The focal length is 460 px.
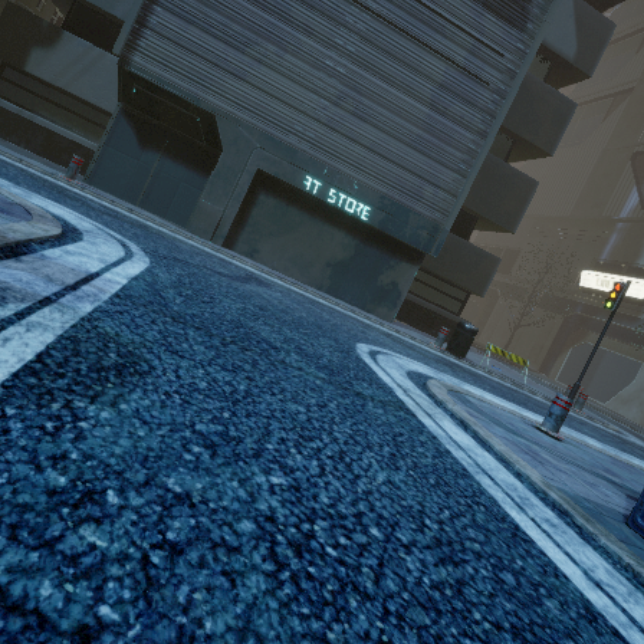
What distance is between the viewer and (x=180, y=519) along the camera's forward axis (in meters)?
1.50

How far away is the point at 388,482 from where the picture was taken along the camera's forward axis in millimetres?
2562

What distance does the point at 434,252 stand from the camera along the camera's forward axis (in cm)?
1233

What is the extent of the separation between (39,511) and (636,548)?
3948mm

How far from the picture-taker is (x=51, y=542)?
47.0 inches

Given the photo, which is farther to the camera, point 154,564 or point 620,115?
point 620,115

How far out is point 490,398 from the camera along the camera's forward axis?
7.86 meters

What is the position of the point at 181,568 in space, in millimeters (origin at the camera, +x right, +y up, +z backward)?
(-383, -659, -1327)

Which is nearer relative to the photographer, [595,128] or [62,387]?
[62,387]

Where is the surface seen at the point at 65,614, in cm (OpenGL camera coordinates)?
(-55, -62, -105)

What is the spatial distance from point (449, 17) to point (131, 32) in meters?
7.82

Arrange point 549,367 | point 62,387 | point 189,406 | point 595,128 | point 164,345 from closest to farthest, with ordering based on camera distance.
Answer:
1. point 62,387
2. point 189,406
3. point 164,345
4. point 549,367
5. point 595,128

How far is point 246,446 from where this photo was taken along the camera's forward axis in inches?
85.3

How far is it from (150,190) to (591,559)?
11.3 meters

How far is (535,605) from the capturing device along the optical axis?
2.08 m

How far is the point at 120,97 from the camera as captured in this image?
10.5 m

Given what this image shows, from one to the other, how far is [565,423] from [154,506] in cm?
980

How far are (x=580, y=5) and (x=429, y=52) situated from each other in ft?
26.1

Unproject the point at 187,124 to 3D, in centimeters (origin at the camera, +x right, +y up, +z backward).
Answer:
(-334, 493, -1083)

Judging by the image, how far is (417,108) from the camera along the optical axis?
37.5 feet

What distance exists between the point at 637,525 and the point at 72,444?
433 centimetres

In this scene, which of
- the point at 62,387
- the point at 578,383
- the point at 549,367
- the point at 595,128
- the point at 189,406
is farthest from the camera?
the point at 595,128

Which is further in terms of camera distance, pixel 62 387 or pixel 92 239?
pixel 92 239
